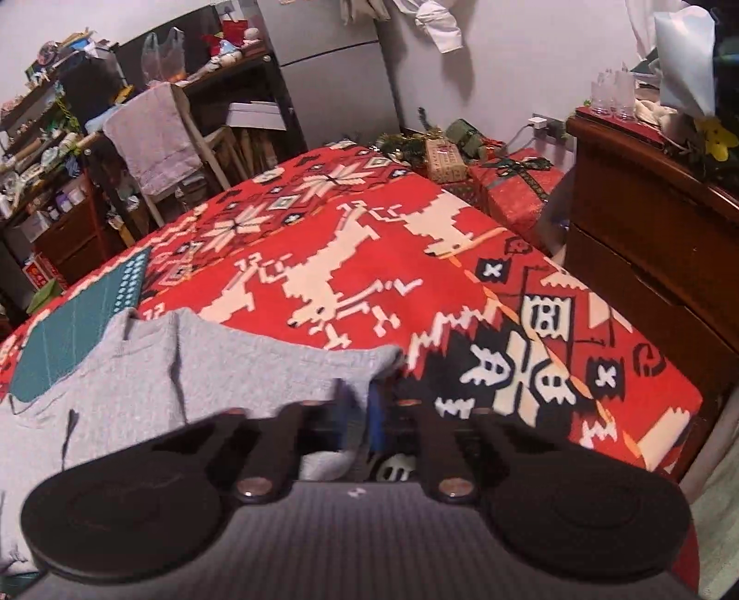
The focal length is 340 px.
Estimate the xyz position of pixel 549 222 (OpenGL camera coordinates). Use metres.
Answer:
(0.415, 0.173, -0.636)

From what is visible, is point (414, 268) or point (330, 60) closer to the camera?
point (414, 268)

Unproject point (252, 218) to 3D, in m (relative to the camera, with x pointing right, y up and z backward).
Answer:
(-0.116, 0.097, -0.370)

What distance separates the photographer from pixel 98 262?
1.422 meters

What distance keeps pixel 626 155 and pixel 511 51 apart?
71.8 cm

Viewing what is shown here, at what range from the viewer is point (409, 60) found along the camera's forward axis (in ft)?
4.083

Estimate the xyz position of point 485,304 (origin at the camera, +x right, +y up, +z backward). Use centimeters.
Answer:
(7.5, -0.1, -18.9)

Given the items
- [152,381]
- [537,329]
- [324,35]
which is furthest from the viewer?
[324,35]

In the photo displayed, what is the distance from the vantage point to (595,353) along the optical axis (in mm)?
145

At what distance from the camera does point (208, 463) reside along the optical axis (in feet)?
0.192

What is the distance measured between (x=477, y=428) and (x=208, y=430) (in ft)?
0.216

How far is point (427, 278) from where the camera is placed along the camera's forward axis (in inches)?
8.51

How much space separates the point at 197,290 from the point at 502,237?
0.859 ft

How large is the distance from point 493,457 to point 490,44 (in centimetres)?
125.2

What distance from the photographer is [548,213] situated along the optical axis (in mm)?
620

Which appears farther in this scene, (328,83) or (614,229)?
(328,83)

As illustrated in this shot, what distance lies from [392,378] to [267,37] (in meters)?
1.528

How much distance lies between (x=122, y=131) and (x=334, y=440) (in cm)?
126.1

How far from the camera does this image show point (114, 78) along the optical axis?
1.115 m

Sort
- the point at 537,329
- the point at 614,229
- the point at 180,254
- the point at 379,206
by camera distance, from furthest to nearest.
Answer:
the point at 614,229
the point at 180,254
the point at 379,206
the point at 537,329

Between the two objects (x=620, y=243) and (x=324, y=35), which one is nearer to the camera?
(x=620, y=243)

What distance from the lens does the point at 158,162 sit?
3.169ft

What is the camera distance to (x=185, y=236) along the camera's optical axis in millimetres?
402
